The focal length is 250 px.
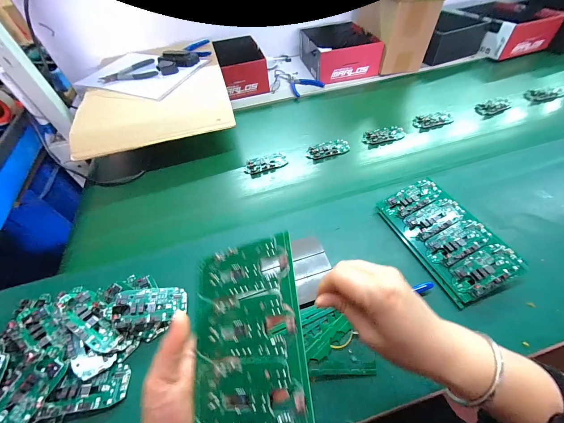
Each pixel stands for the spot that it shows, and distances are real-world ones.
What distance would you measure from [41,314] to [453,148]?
0.774 meters

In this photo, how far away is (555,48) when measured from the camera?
0.715 metres

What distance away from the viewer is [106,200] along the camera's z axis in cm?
51.7

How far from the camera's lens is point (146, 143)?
530 mm

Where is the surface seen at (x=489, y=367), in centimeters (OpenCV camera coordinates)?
(16.2, 12.2, 19.4)

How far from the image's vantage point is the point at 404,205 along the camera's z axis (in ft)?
1.391

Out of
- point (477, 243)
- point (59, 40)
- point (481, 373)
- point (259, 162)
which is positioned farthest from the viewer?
point (59, 40)

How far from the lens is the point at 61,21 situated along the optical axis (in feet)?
2.281

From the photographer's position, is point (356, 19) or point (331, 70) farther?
point (356, 19)

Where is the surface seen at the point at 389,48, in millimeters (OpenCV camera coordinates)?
(298, -450, 684)

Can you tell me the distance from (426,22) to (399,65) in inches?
4.17

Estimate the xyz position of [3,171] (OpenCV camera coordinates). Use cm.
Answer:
(-55.4, -8.0, 49.7)

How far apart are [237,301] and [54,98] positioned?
0.700 m

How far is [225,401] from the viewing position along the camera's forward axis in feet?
0.644

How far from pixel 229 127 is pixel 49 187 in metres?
0.534

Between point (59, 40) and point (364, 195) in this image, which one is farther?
point (59, 40)

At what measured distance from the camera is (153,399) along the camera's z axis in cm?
19.1

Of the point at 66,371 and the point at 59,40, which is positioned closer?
the point at 66,371

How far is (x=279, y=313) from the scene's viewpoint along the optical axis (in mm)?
197

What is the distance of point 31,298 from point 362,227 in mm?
532

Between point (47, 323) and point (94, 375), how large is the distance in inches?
3.88

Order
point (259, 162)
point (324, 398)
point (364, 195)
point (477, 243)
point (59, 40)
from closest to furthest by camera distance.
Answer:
point (324, 398) → point (477, 243) → point (364, 195) → point (259, 162) → point (59, 40)

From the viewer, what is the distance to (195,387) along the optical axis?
0.701 feet
